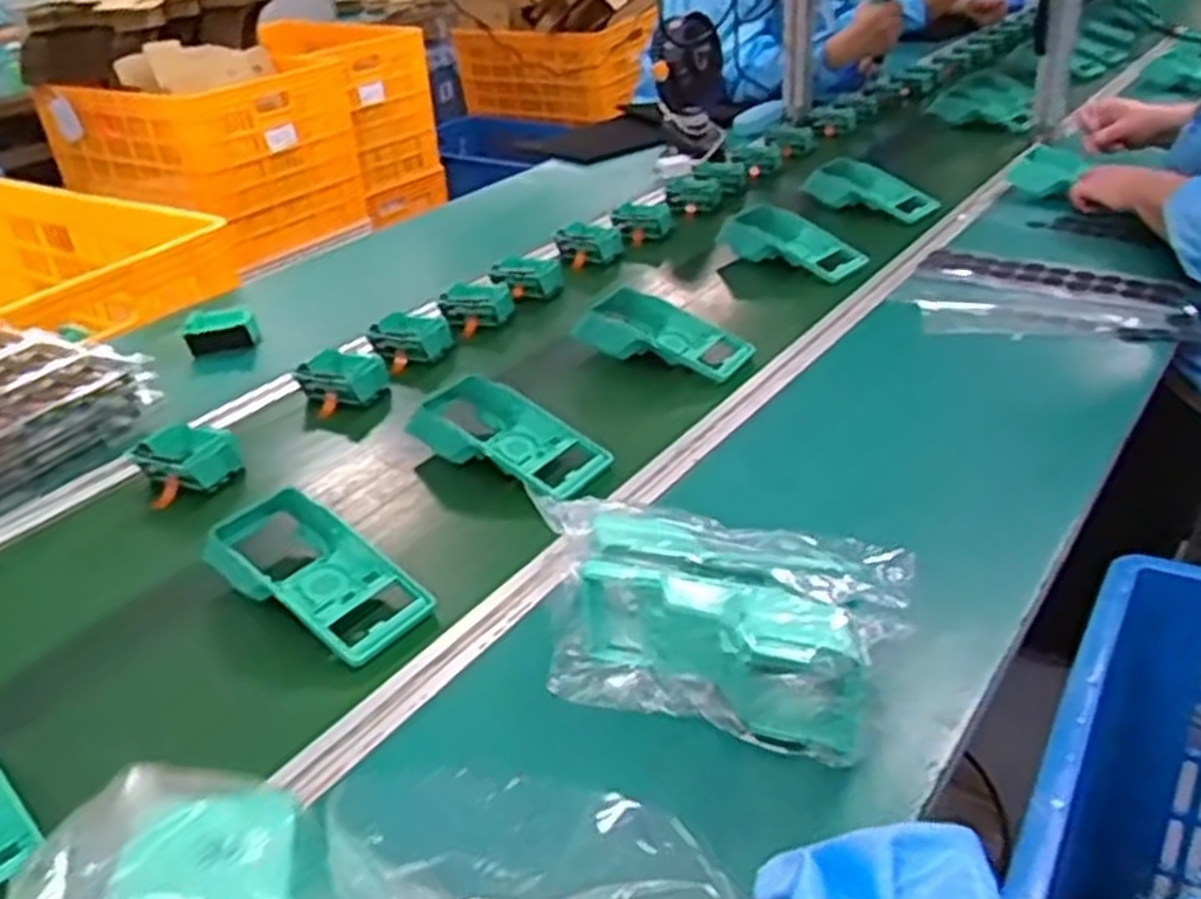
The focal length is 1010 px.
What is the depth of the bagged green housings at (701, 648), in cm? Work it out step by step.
Edge pixels: (537, 508), (911, 570)
True span ≈ 24.4 cm
Span in pixels = sqrt((911 - 537)^2 + (570 - 508)^2) = 379 px
Depth = focal length * true span / span in pixels = 1010 * 24.4 / 379 = 65.0 cm
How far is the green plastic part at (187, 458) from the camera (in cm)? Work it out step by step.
Edge pixels: (128, 451), (244, 465)
True span ≈ 10.7 cm
Span in pixels = sqrt((244 - 128)^2 + (465 - 451)^2) = 117 px
Depth = focal length * true span / span in pixels = 1010 * 10.7 / 117 = 92.4 cm
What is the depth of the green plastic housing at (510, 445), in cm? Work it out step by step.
Edge pixels: (426, 399), (592, 482)
True span ≈ 16.8 cm
Span in pixels = sqrt((592 - 426)^2 + (482 - 399)^2) = 186 px
Depth = focal length * true span / span in pixels = 1010 * 16.8 / 186 = 91.2 cm
